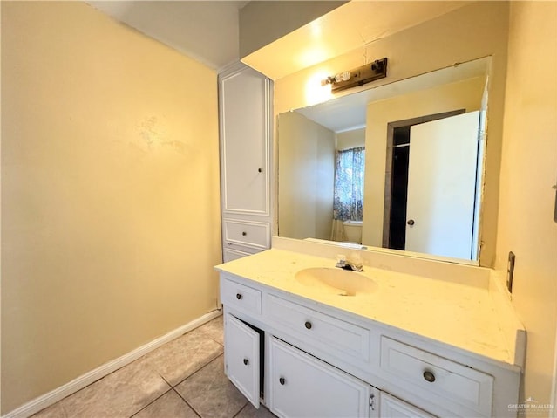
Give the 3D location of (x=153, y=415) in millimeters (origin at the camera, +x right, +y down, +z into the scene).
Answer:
(-684, 1135, 1202)

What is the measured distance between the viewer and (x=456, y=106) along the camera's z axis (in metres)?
1.04

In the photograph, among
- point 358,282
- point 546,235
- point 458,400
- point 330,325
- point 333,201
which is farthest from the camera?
point 333,201

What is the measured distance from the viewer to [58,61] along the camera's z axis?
48.6 inches

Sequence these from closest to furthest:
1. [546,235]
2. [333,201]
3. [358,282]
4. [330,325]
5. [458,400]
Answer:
[546,235]
[458,400]
[330,325]
[358,282]
[333,201]

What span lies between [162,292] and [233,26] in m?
2.05

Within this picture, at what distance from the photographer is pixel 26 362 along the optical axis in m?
1.19

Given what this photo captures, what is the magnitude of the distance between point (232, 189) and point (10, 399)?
1.75 m

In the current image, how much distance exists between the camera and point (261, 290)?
109 centimetres

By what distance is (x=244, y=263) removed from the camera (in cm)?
133

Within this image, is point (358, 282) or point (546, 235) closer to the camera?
point (546, 235)

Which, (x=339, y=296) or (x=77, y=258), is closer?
(x=339, y=296)

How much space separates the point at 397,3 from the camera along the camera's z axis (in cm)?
97

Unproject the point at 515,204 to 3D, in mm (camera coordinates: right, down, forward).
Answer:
(784, -14, 719)

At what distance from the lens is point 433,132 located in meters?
1.10

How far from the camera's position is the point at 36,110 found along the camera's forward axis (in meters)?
1.17

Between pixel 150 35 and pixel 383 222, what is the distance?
205 cm

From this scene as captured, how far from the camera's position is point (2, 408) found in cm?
114

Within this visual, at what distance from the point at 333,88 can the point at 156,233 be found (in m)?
1.63

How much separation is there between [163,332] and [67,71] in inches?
74.8

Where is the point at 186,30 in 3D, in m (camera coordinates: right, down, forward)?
(-0.64, -1.25, 1.52)

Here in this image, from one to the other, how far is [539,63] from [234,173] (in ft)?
5.78

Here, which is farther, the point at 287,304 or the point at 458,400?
the point at 287,304
